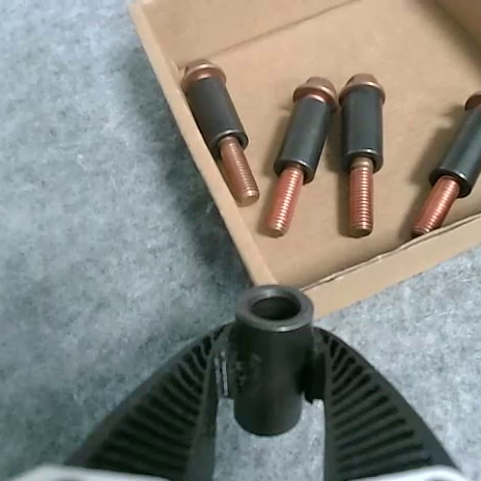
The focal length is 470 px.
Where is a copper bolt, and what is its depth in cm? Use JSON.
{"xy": [362, 166], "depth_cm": 18.3}
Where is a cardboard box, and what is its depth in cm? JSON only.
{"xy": [433, 52], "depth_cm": 22.0}
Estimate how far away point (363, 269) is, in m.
0.139
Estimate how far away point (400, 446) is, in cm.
8.4
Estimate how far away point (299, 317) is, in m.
0.110
